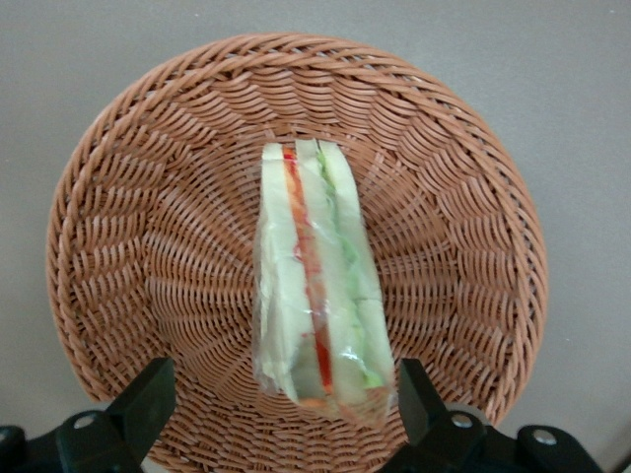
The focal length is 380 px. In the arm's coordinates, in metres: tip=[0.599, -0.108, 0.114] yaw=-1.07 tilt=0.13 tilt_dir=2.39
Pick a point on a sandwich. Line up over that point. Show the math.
Sandwich: pixel (315, 297)
Where the gripper would land: (290, 361)
Error right in the picture: about 0.010 m
Error up in the picture: about 0.026 m
Picture right, in the arm's axes = (cos(yaw), sin(yaw)) = (cos(-1.07), sin(-1.07)) = (0.480, -0.877)
Picture up, in the arm's axes = (-sin(yaw), cos(yaw)) = (0.877, 0.480)
Move = error right * picture right + error up * picture up = 0.010 * (0.480, -0.877) + 0.026 * (0.877, 0.480) = (0.028, 0.004) m
Goal = tip + move = (0.599, -0.108) + (0.028, 0.004) = (0.627, -0.104) m
Length of the move = sqrt(0.028^2 + 0.004^2) = 0.028 m
Already lined up (within 0.02 m)? 0.028 >= 0.02, so no
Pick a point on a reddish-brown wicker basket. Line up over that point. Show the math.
Reddish-brown wicker basket: pixel (100, 198)
Where the gripper would land: (290, 361)
Error right in the picture: about -0.128 m
Error up in the picture: about 0.064 m
Picture right, in the arm's axes = (cos(yaw), sin(yaw)) = (cos(-1.07), sin(-1.07)) = (0.480, -0.877)
Picture up, in the arm's axes = (-sin(yaw), cos(yaw)) = (0.877, 0.480)
Move = error right * picture right + error up * picture up = -0.128 * (0.480, -0.877) + 0.064 * (0.877, 0.480) = (-0.005, 0.143) m
Goal = tip + move = (0.599, -0.108) + (-0.005, 0.143) = (0.594, 0.035) m
Length of the move = sqrt((-0.005)^2 + 0.143^2) = 0.143 m
Already lined up (within 0.02 m)? 0.143 >= 0.02, so no
